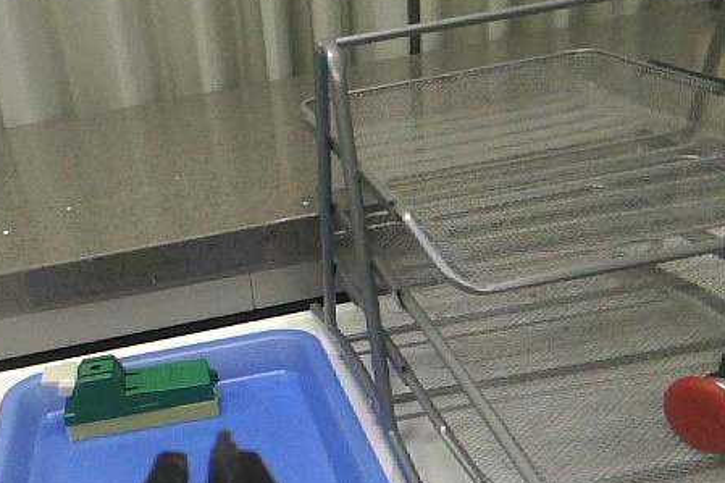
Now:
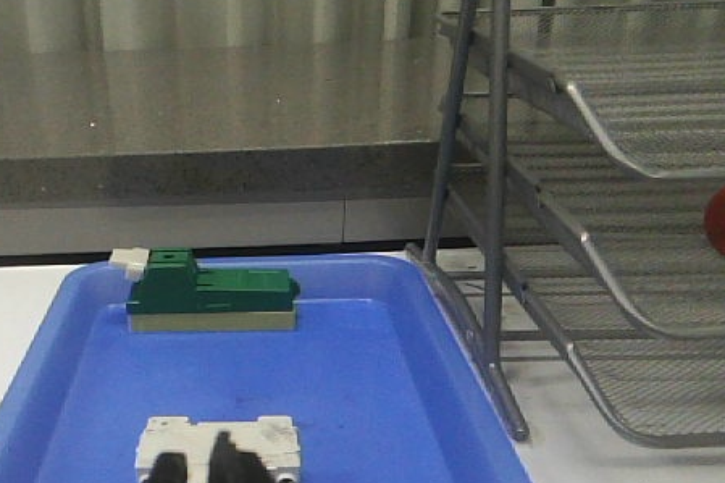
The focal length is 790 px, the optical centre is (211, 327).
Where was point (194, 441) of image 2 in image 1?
out of view
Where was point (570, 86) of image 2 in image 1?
[406, 215]
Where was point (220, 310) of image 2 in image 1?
[150, 409]
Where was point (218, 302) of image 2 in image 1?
[147, 402]
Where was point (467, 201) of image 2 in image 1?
[352, 276]
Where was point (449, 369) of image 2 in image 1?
[353, 447]
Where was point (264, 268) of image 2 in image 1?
[184, 359]
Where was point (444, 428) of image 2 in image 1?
out of view
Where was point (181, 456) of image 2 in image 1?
on the gripper
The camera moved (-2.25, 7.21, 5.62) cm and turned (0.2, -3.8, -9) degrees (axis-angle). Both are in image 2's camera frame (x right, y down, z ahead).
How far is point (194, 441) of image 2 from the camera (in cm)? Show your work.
Match in image 1: out of view, so can't triangulate
Depth ≈ 38.1 cm
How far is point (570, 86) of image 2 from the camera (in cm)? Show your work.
Match in image 1: (406, 215)
Lens distortion: small
Without the rotation = (406, 215) rotated by (-0.2, 3.8, 9) degrees = (478, 252)
Shift in y = 252 - 86 = 166 px
Pixels from centre = 252 - 327 = -75 px
Depth = (focal length · move down - pixels from centre · move ahead) / shift = (790 · 7.21 - (-75) · 5.62) / 166 = (5695.9 - (-421.5)) / 166 = 6117.4 / 166 = 36.9 cm
